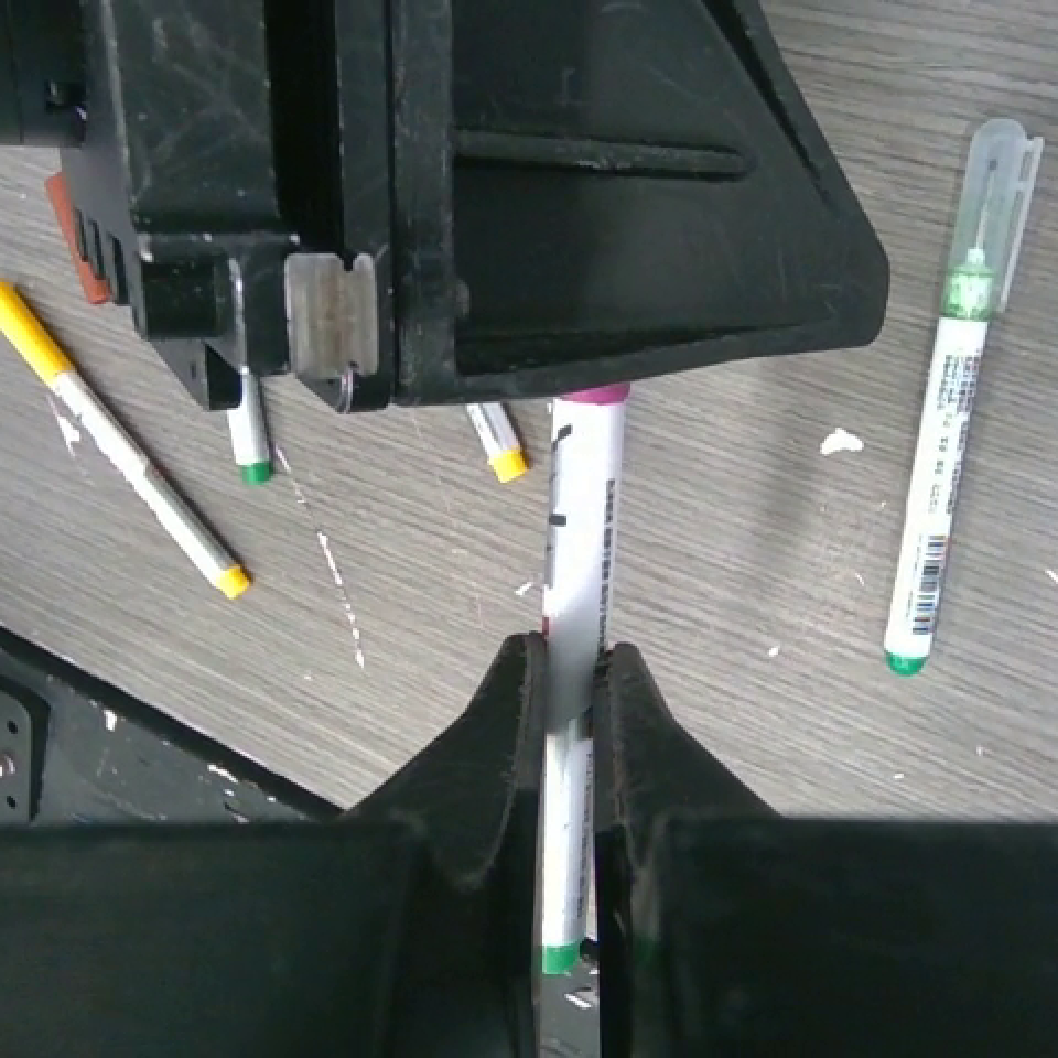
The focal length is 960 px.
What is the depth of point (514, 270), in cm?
10.4
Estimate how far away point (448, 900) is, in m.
0.044
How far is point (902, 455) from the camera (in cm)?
24.5
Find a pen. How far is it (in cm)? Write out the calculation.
Location: (1006, 155)
Edges: (891, 666), (1012, 122)
Size in the image = sqrt((1012 - 891)^2 + (666 - 122)^2) = 557 px
Actual size ≈ 13.3 cm
Distance from the camera = focal length * actual size / size in the image = 960 * 13.3 / 557 = 22.9 cm
